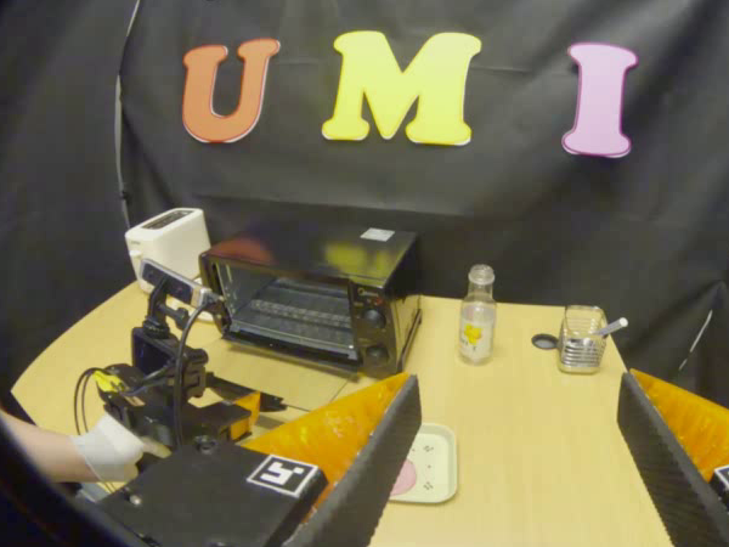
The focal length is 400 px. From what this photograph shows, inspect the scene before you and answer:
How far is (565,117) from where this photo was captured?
27.34 inches

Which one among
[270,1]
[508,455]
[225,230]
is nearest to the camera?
[508,455]

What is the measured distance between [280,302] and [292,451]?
66.0 cm

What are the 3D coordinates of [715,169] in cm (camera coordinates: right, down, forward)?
(77.9, -26.3, 58.8)

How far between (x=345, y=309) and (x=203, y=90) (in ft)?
2.622

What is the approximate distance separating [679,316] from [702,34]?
0.859m

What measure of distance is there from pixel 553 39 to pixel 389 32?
383mm

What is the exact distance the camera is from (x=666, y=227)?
0.699 metres

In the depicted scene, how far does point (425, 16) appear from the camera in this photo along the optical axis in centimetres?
71.3

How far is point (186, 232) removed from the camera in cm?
94.6

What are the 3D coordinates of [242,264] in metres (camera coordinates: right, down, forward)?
(-0.207, -0.011, 0.627)

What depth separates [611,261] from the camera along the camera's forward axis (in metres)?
0.784

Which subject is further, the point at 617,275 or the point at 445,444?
the point at 617,275

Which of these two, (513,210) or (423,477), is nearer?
(423,477)

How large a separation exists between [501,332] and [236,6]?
1163 millimetres

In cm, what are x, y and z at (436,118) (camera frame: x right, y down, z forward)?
(14.3, -38.9, 79.6)

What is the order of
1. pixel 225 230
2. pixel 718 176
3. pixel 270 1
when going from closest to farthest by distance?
pixel 718 176
pixel 270 1
pixel 225 230

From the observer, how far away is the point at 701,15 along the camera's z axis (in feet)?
1.461

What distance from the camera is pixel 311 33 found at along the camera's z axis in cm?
78.9

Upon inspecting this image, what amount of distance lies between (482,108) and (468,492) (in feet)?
2.666

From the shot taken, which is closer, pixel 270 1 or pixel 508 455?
pixel 508 455

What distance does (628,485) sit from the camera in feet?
1.087

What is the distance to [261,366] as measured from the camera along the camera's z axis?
2.192ft
